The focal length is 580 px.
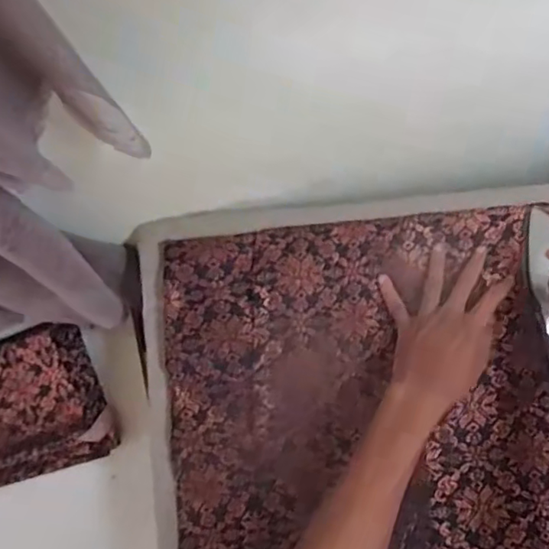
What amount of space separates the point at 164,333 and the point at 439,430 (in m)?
0.305

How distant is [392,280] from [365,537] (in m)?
0.286

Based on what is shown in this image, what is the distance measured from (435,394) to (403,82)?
286 mm

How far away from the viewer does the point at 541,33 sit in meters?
0.486

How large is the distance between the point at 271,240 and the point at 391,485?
0.302 meters

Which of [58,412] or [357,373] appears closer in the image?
[357,373]

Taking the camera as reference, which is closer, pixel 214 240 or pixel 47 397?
pixel 214 240

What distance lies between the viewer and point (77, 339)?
2.543ft

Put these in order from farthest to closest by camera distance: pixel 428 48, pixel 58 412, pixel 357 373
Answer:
1. pixel 58 412
2. pixel 357 373
3. pixel 428 48

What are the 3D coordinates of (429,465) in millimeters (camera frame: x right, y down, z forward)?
(155, 192, 549)

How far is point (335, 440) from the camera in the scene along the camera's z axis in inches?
22.70

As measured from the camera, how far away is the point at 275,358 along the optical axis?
23.97 inches

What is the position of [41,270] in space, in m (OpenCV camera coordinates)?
(-0.204, 0.001, 0.561)

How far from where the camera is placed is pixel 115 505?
3.673 feet

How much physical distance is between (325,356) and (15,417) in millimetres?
419

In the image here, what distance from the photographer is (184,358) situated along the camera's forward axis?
621mm

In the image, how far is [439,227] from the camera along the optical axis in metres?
0.619

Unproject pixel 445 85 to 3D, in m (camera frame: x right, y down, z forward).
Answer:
(0.157, -0.168, 0.534)

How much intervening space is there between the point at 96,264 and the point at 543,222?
0.491 m

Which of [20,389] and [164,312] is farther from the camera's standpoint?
[20,389]

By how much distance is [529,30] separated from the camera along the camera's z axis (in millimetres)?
486

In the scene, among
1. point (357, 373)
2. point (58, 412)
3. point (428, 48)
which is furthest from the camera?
point (58, 412)

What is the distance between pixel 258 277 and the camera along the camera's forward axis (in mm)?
631
